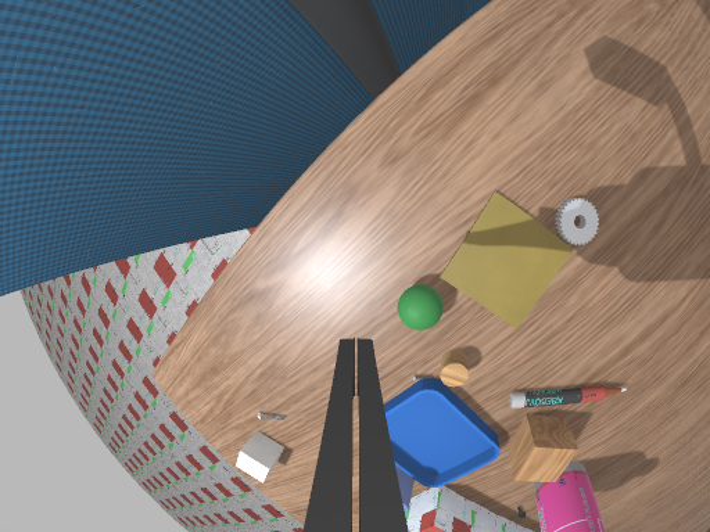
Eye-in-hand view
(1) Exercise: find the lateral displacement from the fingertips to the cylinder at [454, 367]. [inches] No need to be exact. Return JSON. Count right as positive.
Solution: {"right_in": 3}
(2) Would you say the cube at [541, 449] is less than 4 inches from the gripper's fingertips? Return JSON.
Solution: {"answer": false}
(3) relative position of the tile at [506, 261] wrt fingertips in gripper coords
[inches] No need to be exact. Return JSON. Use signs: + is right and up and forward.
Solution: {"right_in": 5, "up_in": 0, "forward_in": 4}
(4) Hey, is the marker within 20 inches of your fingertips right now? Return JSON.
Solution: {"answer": true}
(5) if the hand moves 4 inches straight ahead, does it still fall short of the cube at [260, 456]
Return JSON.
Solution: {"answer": false}
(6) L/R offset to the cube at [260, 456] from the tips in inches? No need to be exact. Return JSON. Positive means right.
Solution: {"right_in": -5}
